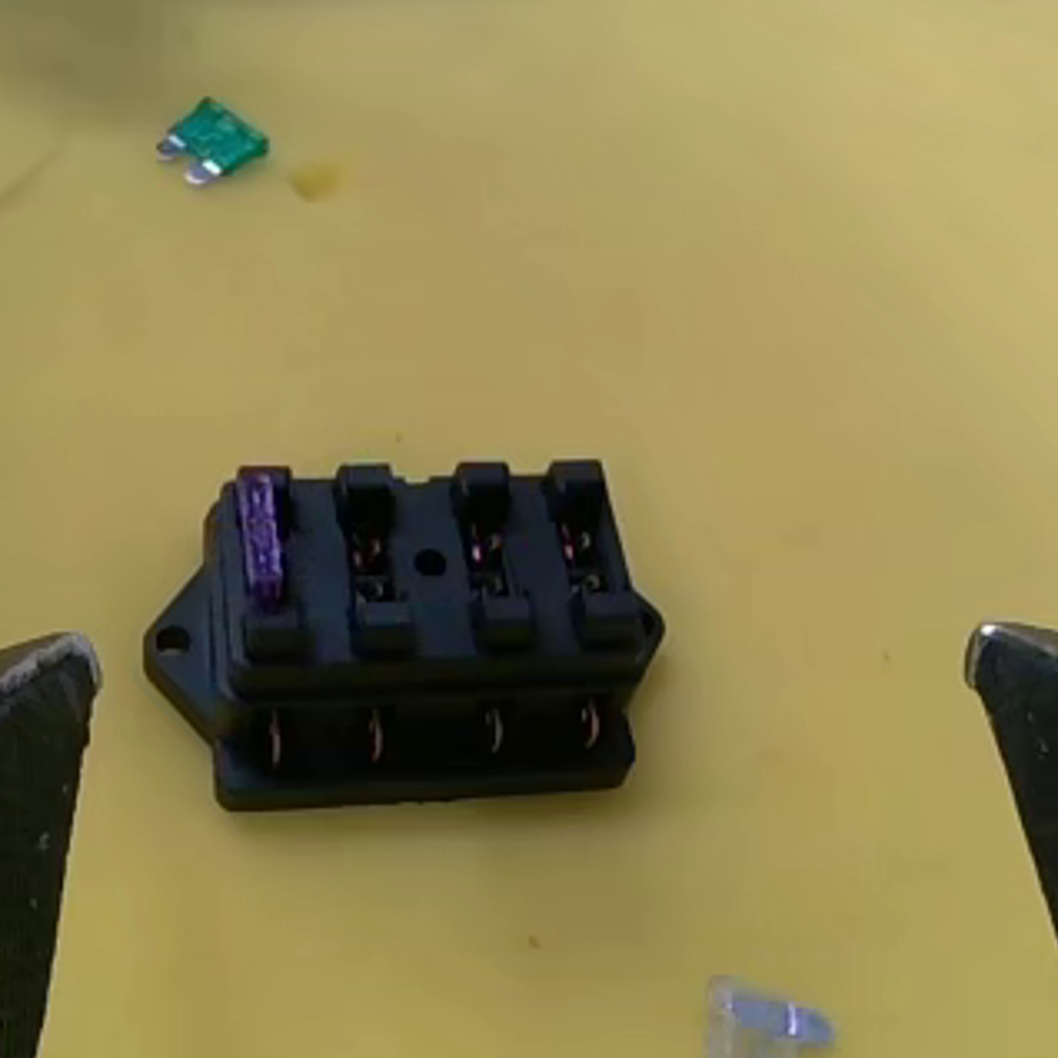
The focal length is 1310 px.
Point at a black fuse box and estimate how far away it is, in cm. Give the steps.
Location: (380, 640)
Endpoints: (397, 479), (408, 801)
Apparent span = sqrt((408 - 397)**2 + (801 - 479)**2) = 322 px
Physical span ~ 5.0 cm
Distance from the camera = focal length * physical span / apparent span = 1310 * 5.0 / 322 = 20.3 cm
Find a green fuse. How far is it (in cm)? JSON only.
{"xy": [211, 134], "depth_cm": 27.9}
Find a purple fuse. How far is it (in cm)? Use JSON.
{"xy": [257, 484], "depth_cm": 19.6}
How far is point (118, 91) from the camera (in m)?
0.29
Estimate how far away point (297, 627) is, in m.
0.18
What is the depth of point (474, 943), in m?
0.20
